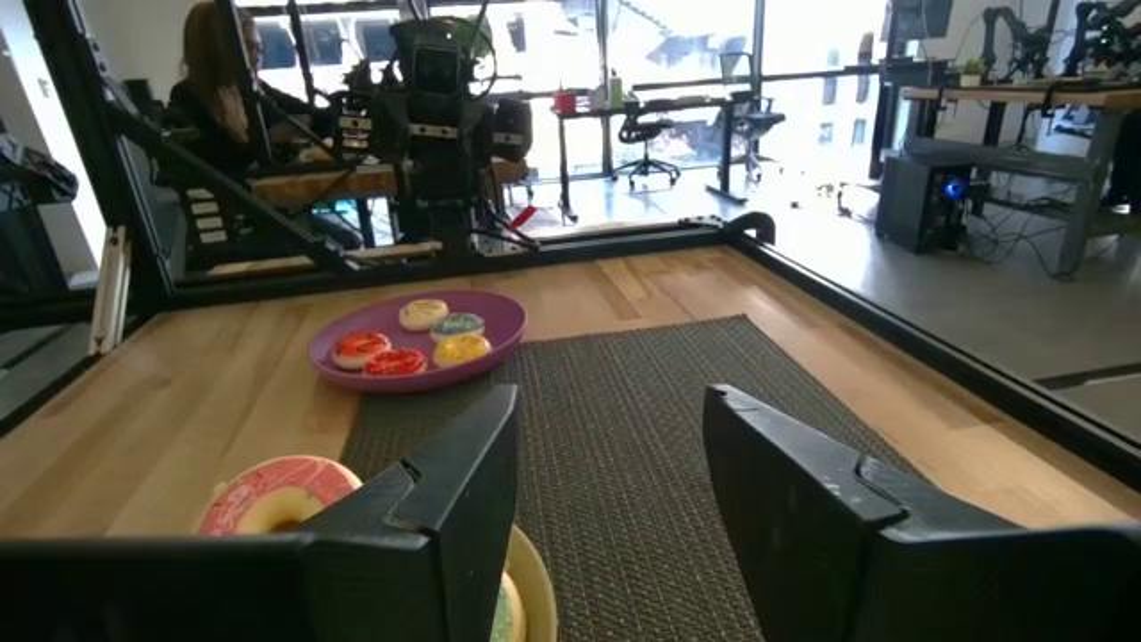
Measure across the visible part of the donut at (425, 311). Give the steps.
Physical size ~ 4.7 cm
Edge pixels: (400, 315), (446, 315)
Size in the image = 446 - 400 = 46 px
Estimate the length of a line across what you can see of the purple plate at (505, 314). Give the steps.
Physical size ~ 18.8 cm
Edge pixels: (314, 363), (525, 321)
Size in the image = sqrt((525 - 314)**2 + (363 - 321)**2) = 215 px
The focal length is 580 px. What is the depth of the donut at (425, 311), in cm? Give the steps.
Depth = focal length * physical size / size in the image = 580 * 4.7 / 46 = 59.3 cm
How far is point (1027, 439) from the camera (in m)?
0.372
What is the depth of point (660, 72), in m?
4.433
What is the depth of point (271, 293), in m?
0.706
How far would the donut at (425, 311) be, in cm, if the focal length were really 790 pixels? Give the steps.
Depth = focal length * physical size / size in the image = 790 * 4.7 / 46 = 80.7 cm
